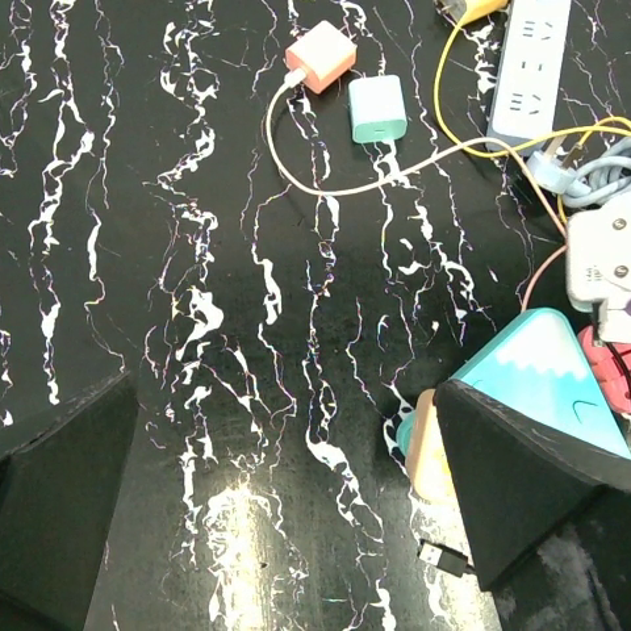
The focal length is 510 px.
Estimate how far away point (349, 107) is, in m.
0.43
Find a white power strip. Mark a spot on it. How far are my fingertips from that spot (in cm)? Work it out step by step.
Where the fingertips would meet: pixel (289, 387), depth ≈ 14.9 cm
White power strip: pixel (538, 23), depth ≈ 40.7 cm
Ahead = object depth − fingertip depth = 40.7 − 14.9 = 25.8 cm
Right of the fingertips ≈ 19.6 cm
Down from the fingertips ≈ -25.8 cm
Straight-line distance = √(ahead² + right² + down²) = √(25.8² + 19.6² + (-25.8)²) = 41.4 cm
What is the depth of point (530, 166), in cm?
38.1
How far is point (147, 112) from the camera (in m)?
0.45
